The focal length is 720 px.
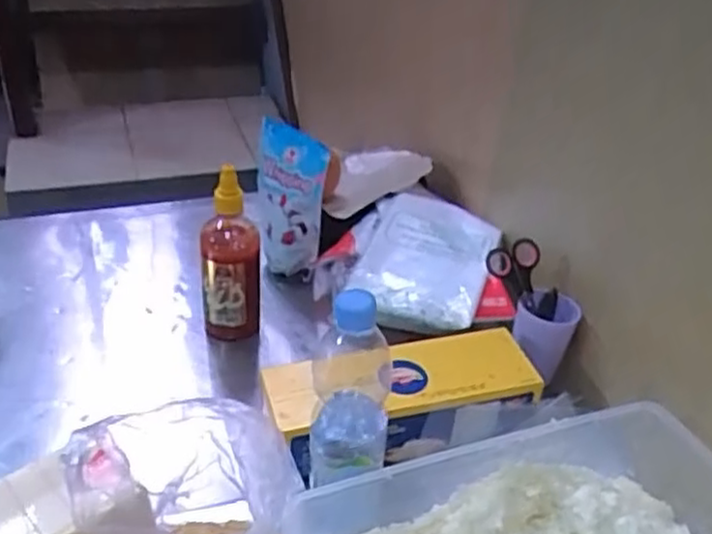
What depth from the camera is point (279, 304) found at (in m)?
0.97

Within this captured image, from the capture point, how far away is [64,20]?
2061 millimetres

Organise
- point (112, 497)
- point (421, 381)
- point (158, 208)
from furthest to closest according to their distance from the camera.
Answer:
point (158, 208), point (421, 381), point (112, 497)

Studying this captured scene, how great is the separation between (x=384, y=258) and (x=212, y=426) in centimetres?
35.2

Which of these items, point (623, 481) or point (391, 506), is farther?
point (623, 481)

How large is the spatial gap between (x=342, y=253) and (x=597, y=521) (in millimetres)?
470

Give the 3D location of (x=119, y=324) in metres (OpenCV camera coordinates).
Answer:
(-0.291, 0.071, 0.887)

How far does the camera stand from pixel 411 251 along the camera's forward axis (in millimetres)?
918

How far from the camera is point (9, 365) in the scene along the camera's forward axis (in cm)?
82.2

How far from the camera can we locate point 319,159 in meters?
0.89

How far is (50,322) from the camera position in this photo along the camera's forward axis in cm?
88.4

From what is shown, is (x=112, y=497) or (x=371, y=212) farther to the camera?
(x=371, y=212)

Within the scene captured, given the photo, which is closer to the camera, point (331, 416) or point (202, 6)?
point (331, 416)

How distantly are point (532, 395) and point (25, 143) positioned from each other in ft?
5.06

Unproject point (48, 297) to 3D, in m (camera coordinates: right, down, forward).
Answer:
(-0.394, 0.039, 0.925)

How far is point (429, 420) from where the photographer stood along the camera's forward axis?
717mm

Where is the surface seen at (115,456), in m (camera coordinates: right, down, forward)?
(-0.188, 0.148, 0.564)

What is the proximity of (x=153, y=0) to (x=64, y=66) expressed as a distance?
36.1 cm

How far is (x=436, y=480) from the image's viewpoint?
602 mm

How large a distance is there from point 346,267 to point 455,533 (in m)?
0.39

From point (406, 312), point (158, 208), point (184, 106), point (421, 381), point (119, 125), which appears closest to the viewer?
point (421, 381)

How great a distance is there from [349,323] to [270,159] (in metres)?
0.45

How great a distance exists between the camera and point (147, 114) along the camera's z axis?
217.9 centimetres
